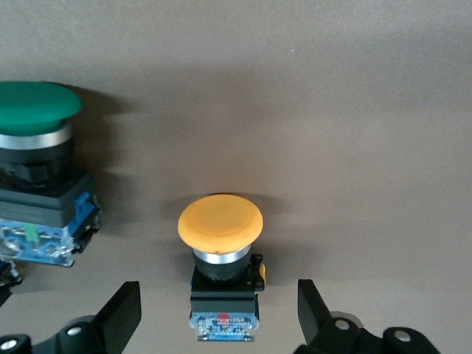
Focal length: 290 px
If the orange-yellow button at [220, 224] drifted to the left in the image and the green-capped button at [33, 107] didn't move, would the two get closer horizontally? -> yes
After the wrist spins the camera half a turn around its viewing axis, where would the orange-yellow button at [220, 224] be relative to the green-capped button at [33, 107]: left or right? -> left
